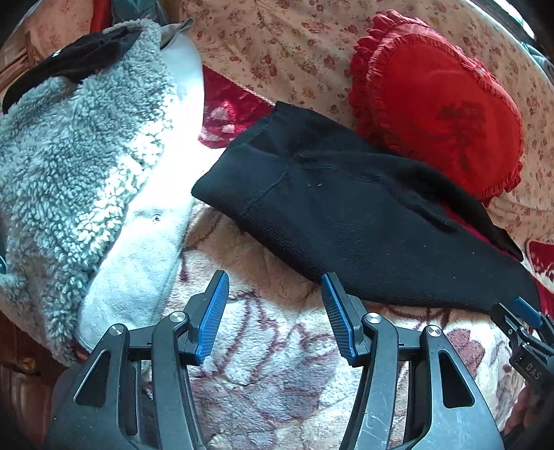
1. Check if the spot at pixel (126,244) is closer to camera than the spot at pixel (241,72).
yes
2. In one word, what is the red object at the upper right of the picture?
Cushion
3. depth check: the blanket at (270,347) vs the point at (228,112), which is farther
the point at (228,112)
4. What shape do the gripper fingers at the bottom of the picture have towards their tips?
Tapered and narrow
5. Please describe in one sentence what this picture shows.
Black robotic grippers with blue-tipped fingers are positioned before a sofa covered in patterned fabric, on which lie a dark garment, a red ruffled cushion and a fleecy grey-blue item.
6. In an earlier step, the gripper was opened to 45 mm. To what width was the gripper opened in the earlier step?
The gripper was opened to 45 mm.
